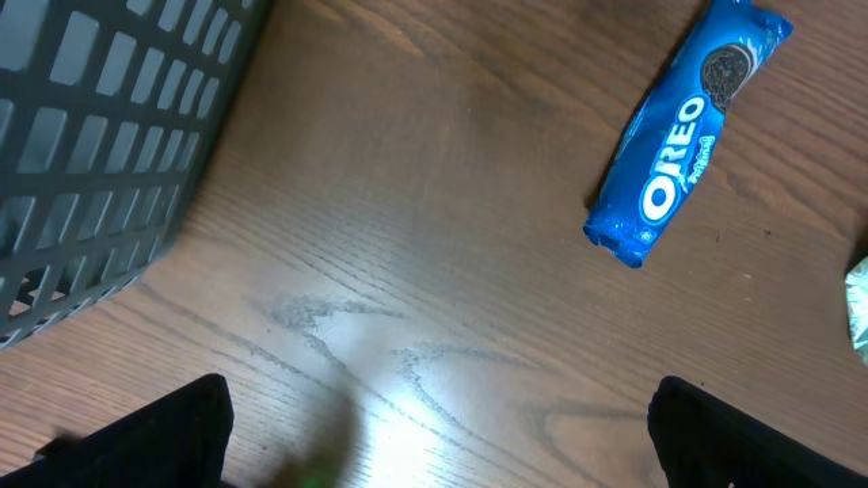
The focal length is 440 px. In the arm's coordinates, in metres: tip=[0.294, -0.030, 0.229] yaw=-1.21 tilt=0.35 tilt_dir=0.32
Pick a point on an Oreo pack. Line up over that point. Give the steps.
Oreo pack: at (673, 130)
Spot straight below the gripper: (430, 256)
Gap right in the picture ≈ 0.161 m
Gap up in the picture ≈ 0.091 m
Picture right, in the arm's axes = (cos(yaw), sin(yaw)) = (cos(-1.21), sin(-1.21)) = (0.353, -0.936)
Picture up, in the arm's axes = (-sin(yaw), cos(yaw)) = (0.936, 0.353)
Move = gap right × picture right + gap up × picture up = 0.161 × (0.353, -0.936) + 0.091 × (0.936, 0.353) = (0.142, -0.119) m
Target = tip + move = (0.294, -0.030) + (0.142, -0.119) = (0.436, -0.149) m
Distance to move = √(0.142² + (-0.119)²) = 0.185 m
Lined up already (within 0.02 m)? 0.185 ≥ 0.02, so no
